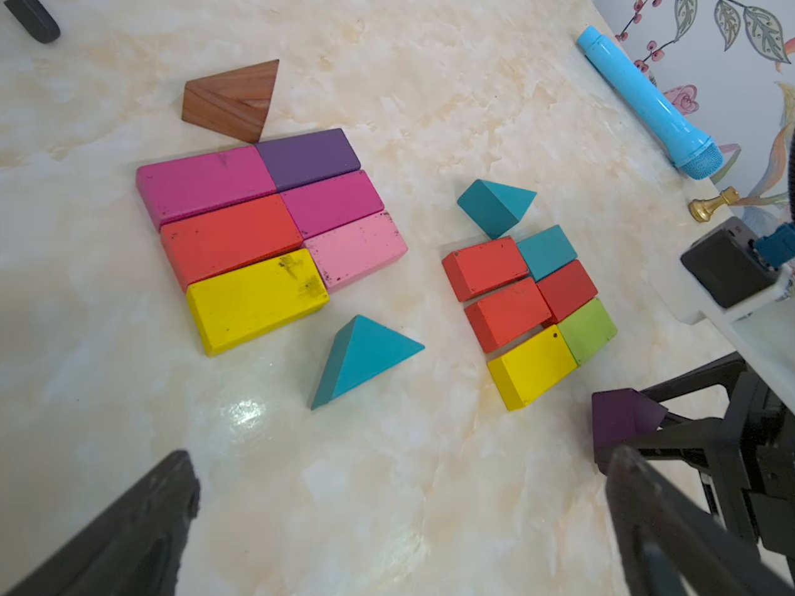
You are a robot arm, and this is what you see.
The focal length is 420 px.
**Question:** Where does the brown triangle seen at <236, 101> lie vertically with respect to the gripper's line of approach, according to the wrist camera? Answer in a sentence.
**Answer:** The brown triangle seen at <236, 101> is 4.6cm up.

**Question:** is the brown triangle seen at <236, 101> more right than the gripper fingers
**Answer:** no

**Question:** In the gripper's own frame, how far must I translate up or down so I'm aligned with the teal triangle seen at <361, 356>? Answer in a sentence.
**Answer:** It's 4.8cm down.

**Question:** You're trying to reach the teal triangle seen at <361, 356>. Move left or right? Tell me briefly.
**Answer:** Left, as far as I can tell.

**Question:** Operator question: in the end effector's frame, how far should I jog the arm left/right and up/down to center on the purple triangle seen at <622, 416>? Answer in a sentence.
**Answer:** You'd move 13.0cm right and 11.6cm down.

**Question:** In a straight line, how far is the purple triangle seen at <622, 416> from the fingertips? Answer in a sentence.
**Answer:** I'd put it at 21.1cm.

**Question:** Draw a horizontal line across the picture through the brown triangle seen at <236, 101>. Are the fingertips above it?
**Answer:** No.

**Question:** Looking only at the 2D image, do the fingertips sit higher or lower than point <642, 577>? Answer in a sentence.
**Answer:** The fingertips are higher in the 2D image.

